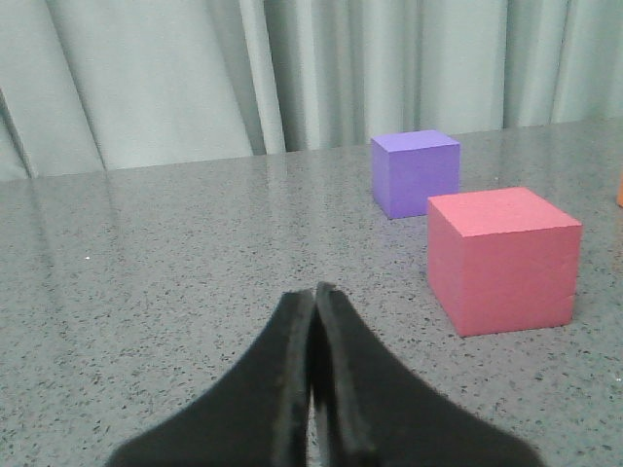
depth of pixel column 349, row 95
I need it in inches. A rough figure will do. 26 in
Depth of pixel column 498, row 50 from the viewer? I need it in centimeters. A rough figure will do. 63 cm
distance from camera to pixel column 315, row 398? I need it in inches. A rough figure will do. 4 in
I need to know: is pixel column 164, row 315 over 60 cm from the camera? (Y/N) N
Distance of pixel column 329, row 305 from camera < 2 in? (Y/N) N
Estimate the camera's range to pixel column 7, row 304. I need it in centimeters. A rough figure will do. 33 cm
